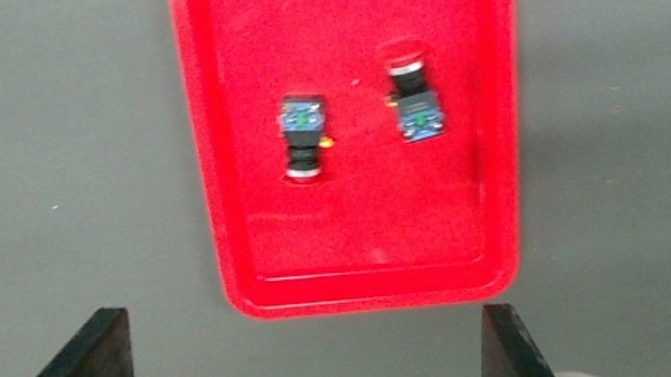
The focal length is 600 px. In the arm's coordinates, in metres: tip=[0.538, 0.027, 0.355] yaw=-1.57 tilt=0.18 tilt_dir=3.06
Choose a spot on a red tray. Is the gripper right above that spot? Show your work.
Red tray: at (401, 224)
Where the gripper would land: (339, 81)
Gap right in the picture ≈ 0.053 m
Gap up in the picture ≈ -0.137 m
Picture right, in the arm's axes = (cos(yaw), sin(yaw)) = (cos(-1.57), sin(-1.57)) = (0.001, -1.000)
Picture up, in the arm's axes = (-sin(yaw), cos(yaw)) = (1.000, 0.001)
Move = gap right × picture right + gap up × picture up = 0.053 × (0.001, -1.000) + (-0.137) × (1.000, 0.001) = (-0.137, -0.053) m
Goal = tip + move = (0.538, 0.027) + (-0.137, -0.053) = (0.401, -0.026) m
Distance to move = √((-0.137)² + (-0.053)²) = 0.147 m
Lined up (within 0.02 m)? 0.147 ≥ 0.02, so no
